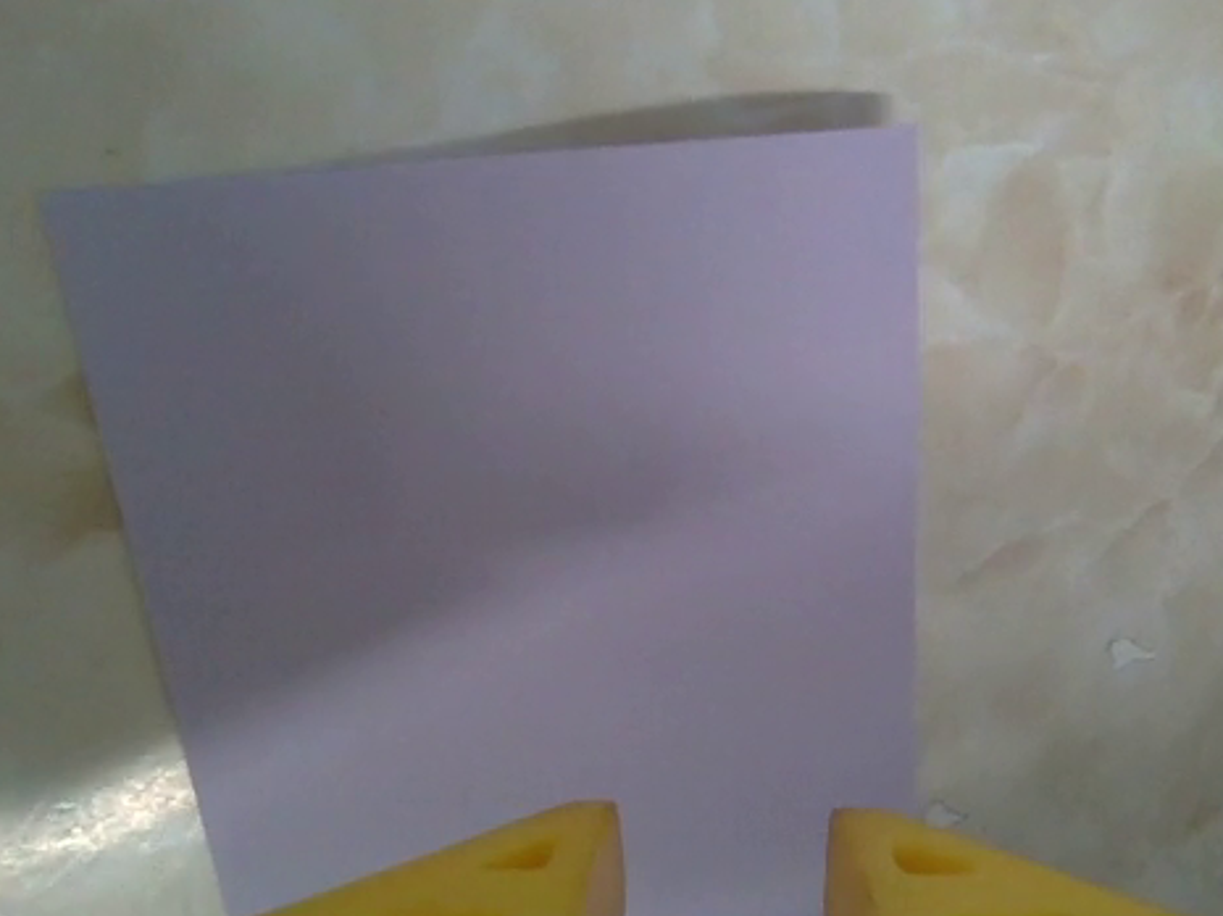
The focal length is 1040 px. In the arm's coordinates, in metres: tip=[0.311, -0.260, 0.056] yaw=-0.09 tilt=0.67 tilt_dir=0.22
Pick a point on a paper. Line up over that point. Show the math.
Paper: pixel (514, 456)
Going straight down, the gripper lands at: (518, 688)
Offset right in the picture ~ 0.001 m
Offset up in the picture ~ 0.029 m
Picture right, in the arm's axes = (cos(yaw), sin(yaw)) = (cos(-0.09), sin(-0.09)) = (0.996, -0.090)
Picture up, in the arm's axes = (-sin(yaw), cos(yaw)) = (0.090, 0.996)
Move = offset right * picture right + offset up * picture up = 0.001 * (0.996, -0.090) + 0.029 * (0.090, 0.996) = (0.004, 0.029) m
New position = tip + move = (0.311, -0.260) + (0.004, 0.029) = (0.315, -0.231) m
Distance to move = sqrt(0.004**2 + 0.029**2) = 0.029 m
Lined up already (within 0.02 m)? 0.029 >= 0.02, so no
